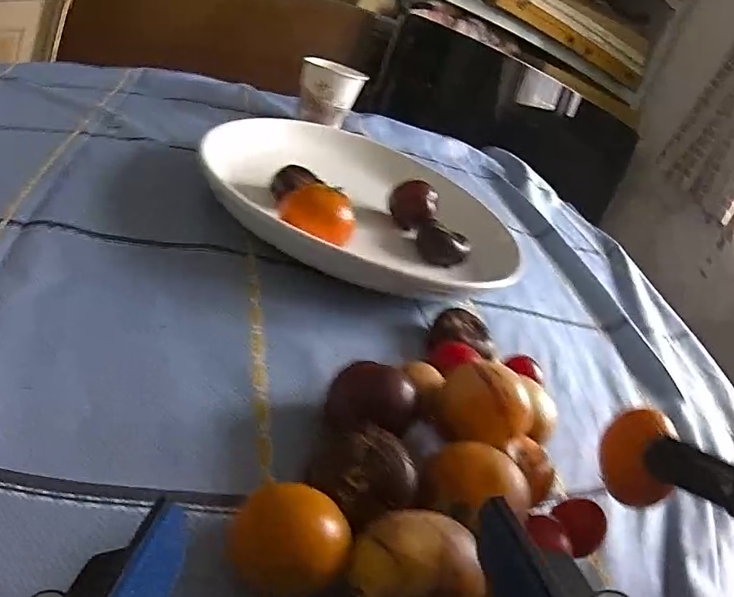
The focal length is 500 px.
> For this image, determine the depth of the paper cup located at (x=331, y=87).
Options: 31 centimeters | 52 centimeters
52 centimeters
> depth of the surface at (x=719, y=337)
Options: 1267 centimeters | 131 centimeters | 595 centimeters | 279 centimeters
131 centimeters
> What distance is the surface at (x=674, y=69) from the camera at?
Options: 298 centimeters | 148 centimeters
148 centimeters
> Could you work out the distance between the surface at (x=728, y=347) and the paper cup located at (x=331, y=87)?
Options: 75 centimeters | 144 centimeters | 278 centimeters
144 centimeters
> Give me the direct distance from the surface at (x=191, y=547) to the surface at (x=319, y=24).
Options: 277 centimeters | 68 centimeters | 138 centimeters
138 centimeters
> What distance separates the surface at (x=719, y=337) from the surface at (x=569, y=521)?
Options: 153 centimeters | 216 centimeters | 306 centimeters
153 centimeters
> I need to know: is the surface at (x=191, y=547) nearer the camera than the surface at (x=569, y=521) is?
Options: No | Yes
Yes
> Report the depth value at the surface at (x=728, y=347).
Options: 127 centimeters | 271 centimeters
127 centimeters
